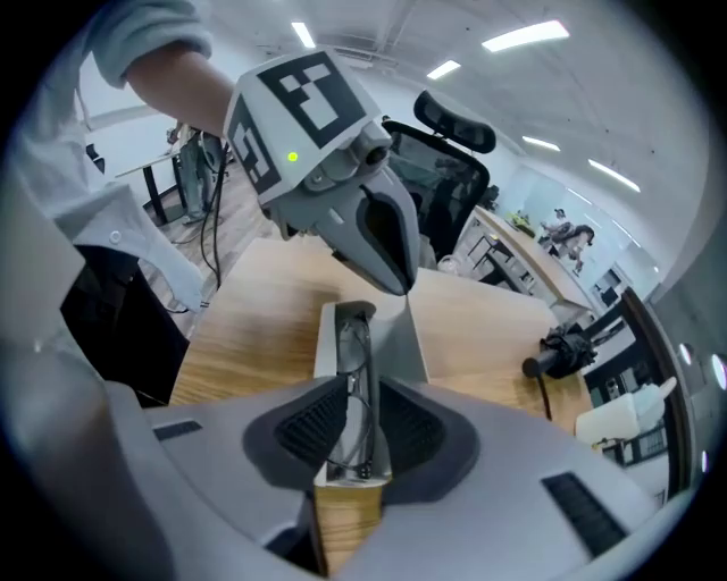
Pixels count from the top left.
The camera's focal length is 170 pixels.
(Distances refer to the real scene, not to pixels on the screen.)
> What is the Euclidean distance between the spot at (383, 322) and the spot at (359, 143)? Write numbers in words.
eighteen centimetres
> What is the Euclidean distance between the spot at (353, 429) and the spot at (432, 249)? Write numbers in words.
seventy centimetres
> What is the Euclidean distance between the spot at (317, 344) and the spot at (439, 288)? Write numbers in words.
twenty-two centimetres
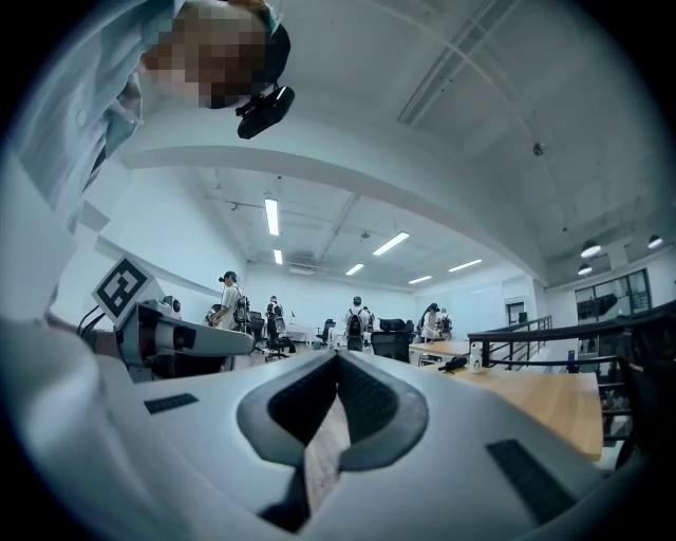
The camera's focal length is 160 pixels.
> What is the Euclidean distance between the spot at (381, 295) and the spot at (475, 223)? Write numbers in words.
four hundred eighty-three centimetres
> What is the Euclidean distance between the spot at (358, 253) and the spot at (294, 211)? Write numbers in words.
two hundred seventy-two centimetres
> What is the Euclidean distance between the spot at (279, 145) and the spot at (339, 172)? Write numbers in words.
forty-eight centimetres
